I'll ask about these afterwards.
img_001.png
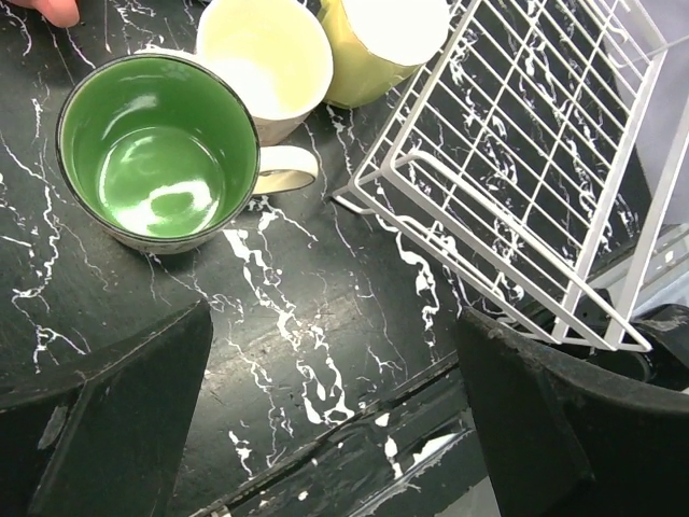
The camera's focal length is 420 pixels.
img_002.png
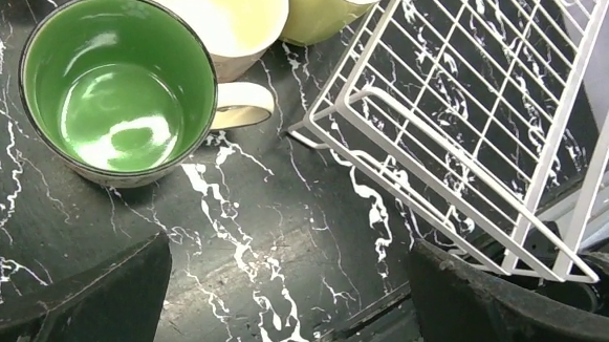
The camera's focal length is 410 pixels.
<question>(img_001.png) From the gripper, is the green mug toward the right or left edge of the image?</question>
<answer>Left</answer>
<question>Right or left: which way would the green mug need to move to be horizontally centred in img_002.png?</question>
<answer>Right</answer>
